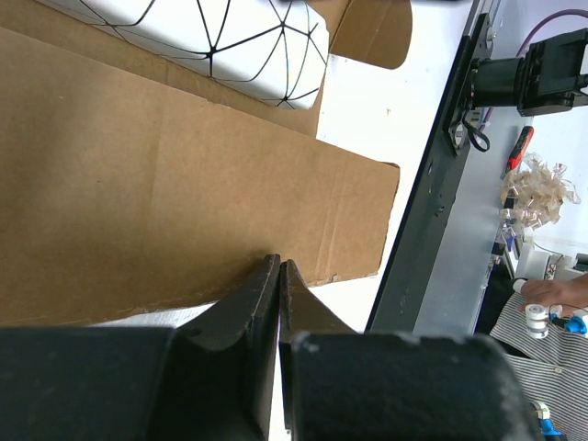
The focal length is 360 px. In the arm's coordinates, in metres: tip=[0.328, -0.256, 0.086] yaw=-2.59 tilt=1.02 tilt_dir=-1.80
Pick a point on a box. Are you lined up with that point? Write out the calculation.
Box: at (148, 192)
Where the gripper would land, going straight down: (264, 261)
Offset right in the picture ≈ -0.050 m
Offset up in the picture ≈ 0.035 m
Picture right, in the arm's axes = (cos(yaw), sin(yaw)) = (cos(-2.59), sin(-2.59)) = (-0.852, -0.524)
Picture up, in the arm's axes = (-sin(yaw), cos(yaw)) = (0.524, -0.852)
Move = offset right * picture right + offset up * picture up = -0.050 * (-0.852, -0.524) + 0.035 * (0.524, -0.852) = (0.061, -0.004) m
Target = tip + move = (0.328, -0.256) + (0.061, -0.004) = (0.389, -0.260) m
Length of the move = sqrt(0.061^2 + (-0.004)^2) = 0.061 m
Lined up (within 0.02 m)? 0.061 >= 0.02, so no
